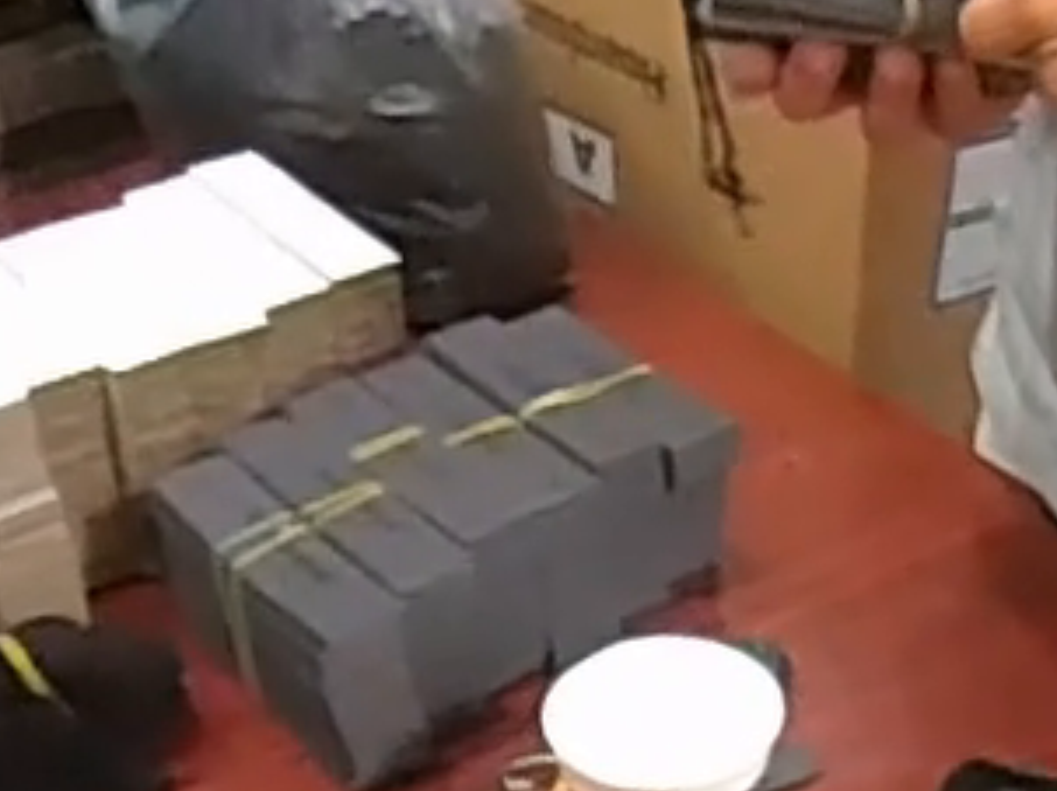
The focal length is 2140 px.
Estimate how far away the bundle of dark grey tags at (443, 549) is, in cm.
86.5
